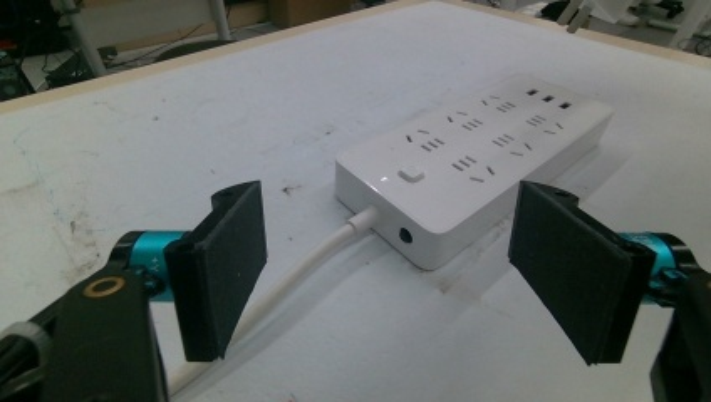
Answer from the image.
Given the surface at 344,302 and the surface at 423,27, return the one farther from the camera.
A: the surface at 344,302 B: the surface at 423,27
B
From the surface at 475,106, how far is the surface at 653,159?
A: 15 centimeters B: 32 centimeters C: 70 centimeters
A
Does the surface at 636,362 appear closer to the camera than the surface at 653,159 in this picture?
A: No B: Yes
B
